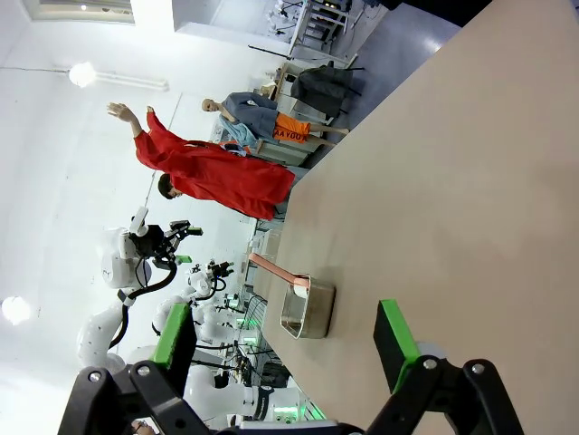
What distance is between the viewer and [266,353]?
204.5cm

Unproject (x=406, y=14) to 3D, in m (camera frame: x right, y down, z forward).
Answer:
(1.006, -1.814, 2.319)

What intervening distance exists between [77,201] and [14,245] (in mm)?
1257

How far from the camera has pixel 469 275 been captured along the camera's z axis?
285mm

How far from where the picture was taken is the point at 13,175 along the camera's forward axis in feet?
11.75

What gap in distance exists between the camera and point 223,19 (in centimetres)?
362.5

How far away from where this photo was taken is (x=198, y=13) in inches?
134.12

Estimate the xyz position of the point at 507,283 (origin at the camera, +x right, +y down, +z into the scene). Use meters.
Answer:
(0.185, 0.051, 0.235)

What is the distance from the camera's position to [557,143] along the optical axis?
0.20 meters

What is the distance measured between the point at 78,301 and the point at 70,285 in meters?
0.25

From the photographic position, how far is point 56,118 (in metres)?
3.86

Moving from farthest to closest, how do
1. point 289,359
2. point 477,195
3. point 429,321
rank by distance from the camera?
point 289,359
point 429,321
point 477,195

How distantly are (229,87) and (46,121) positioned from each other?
2890 mm

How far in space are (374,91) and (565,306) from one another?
9.652ft

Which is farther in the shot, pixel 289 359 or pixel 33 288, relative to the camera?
pixel 33 288

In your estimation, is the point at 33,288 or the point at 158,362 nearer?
the point at 158,362

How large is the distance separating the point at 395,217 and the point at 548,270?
0.895 feet

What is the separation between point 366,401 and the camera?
0.40 metres

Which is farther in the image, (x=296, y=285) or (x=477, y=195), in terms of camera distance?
(x=296, y=285)

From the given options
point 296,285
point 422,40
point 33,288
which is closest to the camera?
point 296,285

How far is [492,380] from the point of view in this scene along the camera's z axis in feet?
0.25

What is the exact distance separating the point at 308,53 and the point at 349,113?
1118mm

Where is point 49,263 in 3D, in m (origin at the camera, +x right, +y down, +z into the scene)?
(-3.460, 0.574, 3.770)
